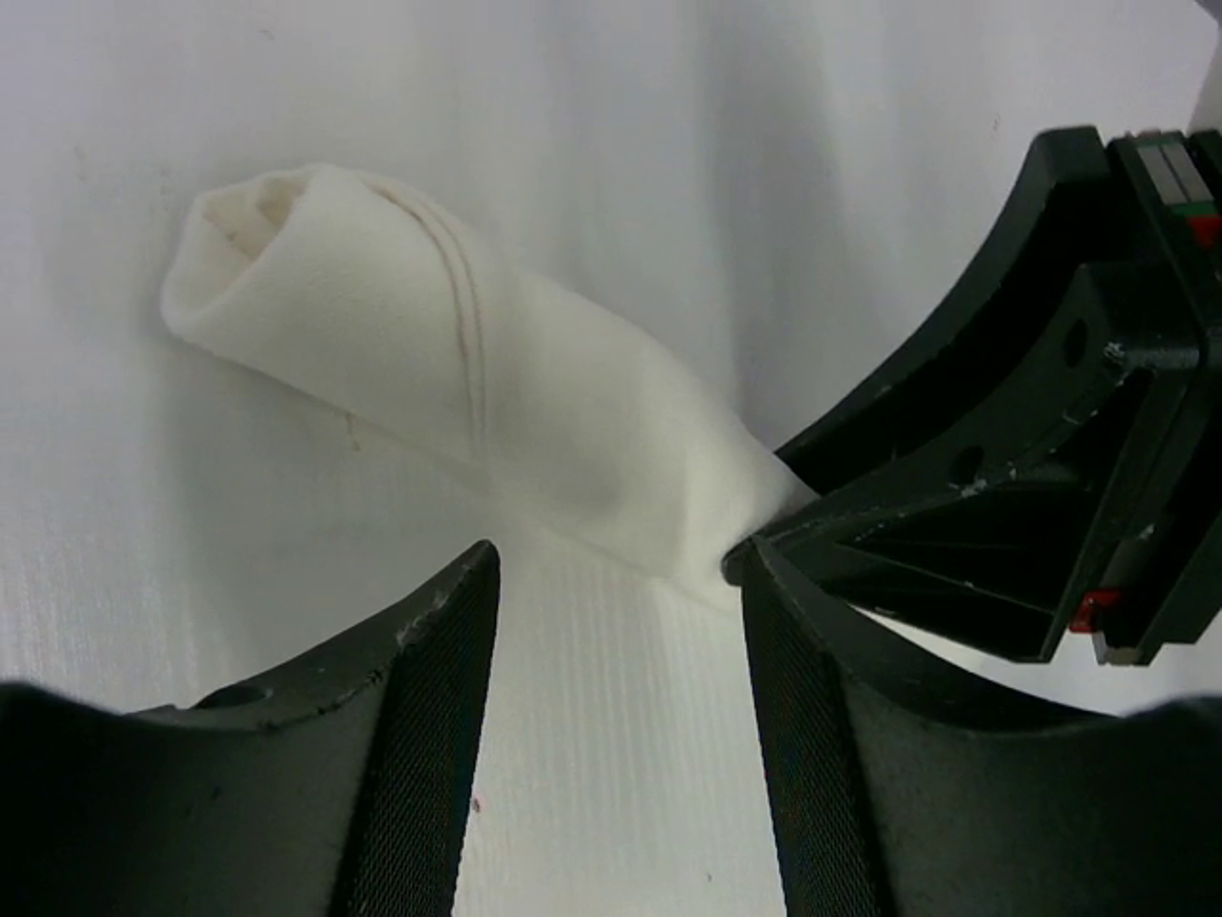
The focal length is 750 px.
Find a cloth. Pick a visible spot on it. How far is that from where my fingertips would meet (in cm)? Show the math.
Where the fingertips would meet: at (613, 555), depth ≈ 14.9 cm
Cloth: at (325, 277), depth ≈ 15.5 cm
Forward = object depth - fingertip depth = 15.5 - 14.9 = 0.6 cm
Right of the fingertips ≈ -6.0 cm
Down from the fingertips ≈ -5.7 cm
Straight-line distance = sqrt(forward^2 + right^2 + down^2) = sqrt(0.6^2 + (-6.0)^2 + (-5.7)^2) = 8.3 cm
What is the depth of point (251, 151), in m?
0.165
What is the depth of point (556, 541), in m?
0.201
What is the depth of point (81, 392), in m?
0.146
